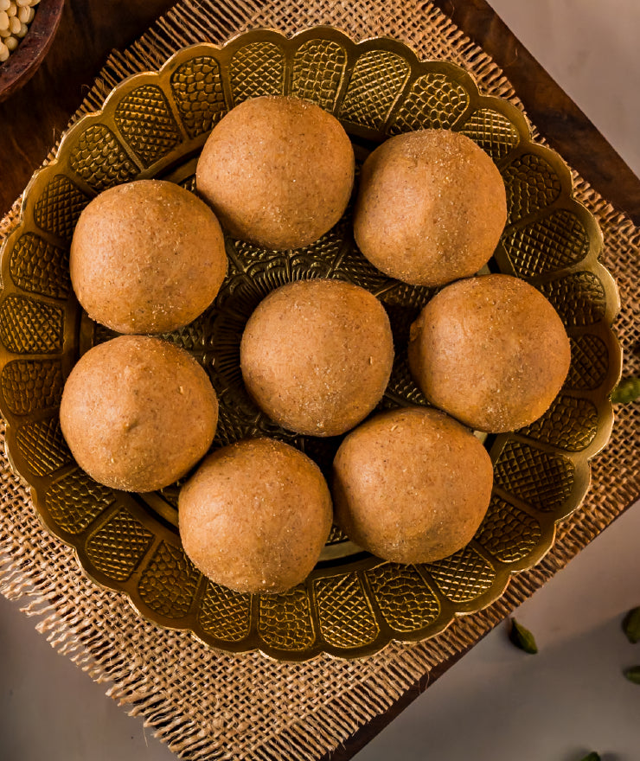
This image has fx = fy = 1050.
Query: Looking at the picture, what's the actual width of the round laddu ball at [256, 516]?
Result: About 0.044 m.
